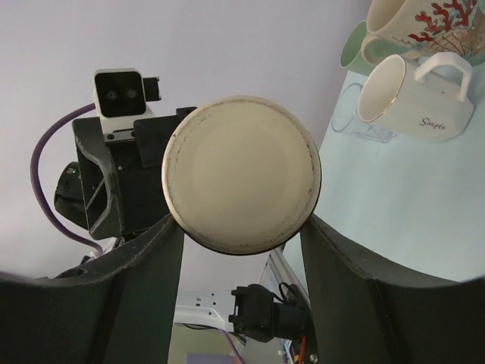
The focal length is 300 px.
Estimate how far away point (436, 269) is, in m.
0.338
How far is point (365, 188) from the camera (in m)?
0.517
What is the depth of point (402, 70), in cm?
34.4
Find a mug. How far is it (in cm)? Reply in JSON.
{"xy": [406, 98], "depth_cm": 32.1}
